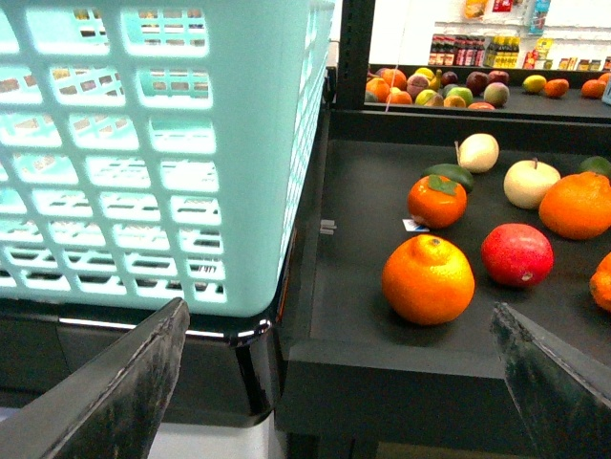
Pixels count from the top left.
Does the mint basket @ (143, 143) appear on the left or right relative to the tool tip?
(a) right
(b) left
(b)
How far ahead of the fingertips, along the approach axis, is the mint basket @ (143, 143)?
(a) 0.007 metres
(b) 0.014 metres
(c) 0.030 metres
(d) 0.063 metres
(d)
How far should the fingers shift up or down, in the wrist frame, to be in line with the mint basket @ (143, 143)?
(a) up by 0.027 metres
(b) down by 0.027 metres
(a)
